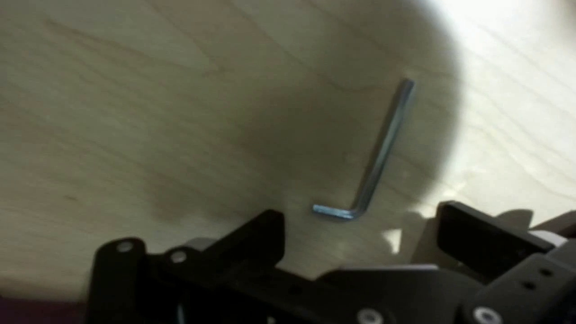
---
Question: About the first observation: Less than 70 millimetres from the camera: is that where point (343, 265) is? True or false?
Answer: false

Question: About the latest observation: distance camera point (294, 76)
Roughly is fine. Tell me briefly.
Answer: Point (294, 76) is at a depth of 115 millimetres.

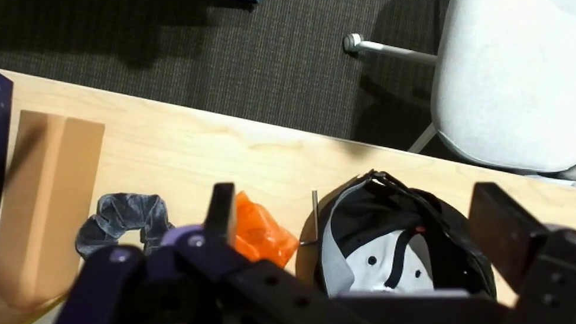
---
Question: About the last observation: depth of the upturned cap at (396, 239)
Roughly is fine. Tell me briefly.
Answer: The depth of the upturned cap at (396, 239) is 491 millimetres.

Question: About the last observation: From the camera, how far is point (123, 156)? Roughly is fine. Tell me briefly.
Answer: The distance between the lens and point (123, 156) is 422 millimetres.

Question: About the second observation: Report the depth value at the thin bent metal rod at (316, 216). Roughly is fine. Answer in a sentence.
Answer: The distance from the camera to the thin bent metal rod at (316, 216) comes out to 473 millimetres.

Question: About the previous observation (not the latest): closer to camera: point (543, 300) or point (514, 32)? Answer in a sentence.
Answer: Of point (543, 300) and point (514, 32), the camera is closer to point (543, 300).

